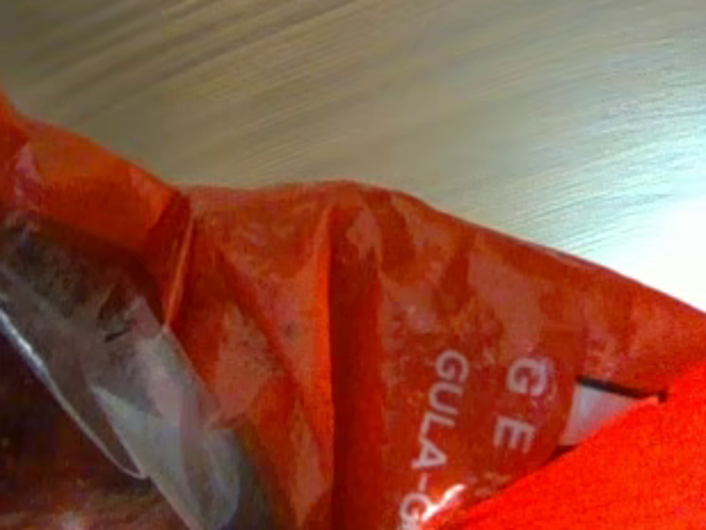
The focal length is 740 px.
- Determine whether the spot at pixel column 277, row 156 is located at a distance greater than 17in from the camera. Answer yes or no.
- No
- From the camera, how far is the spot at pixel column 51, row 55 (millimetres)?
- Estimated at 193mm.
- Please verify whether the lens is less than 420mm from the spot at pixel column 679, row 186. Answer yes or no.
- Yes
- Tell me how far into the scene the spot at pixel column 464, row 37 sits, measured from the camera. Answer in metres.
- The depth is 0.198m.
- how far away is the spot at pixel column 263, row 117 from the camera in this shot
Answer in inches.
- Looks like 8.0in.
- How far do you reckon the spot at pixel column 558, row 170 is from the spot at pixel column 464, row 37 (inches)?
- Approximately 1.9in.
